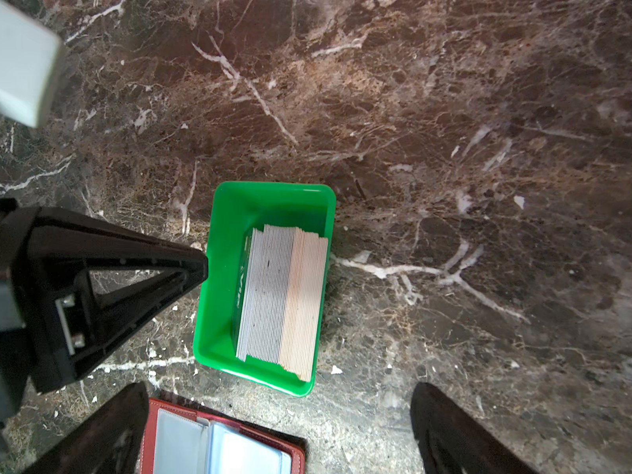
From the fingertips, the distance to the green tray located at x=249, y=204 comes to 16 centimetres.
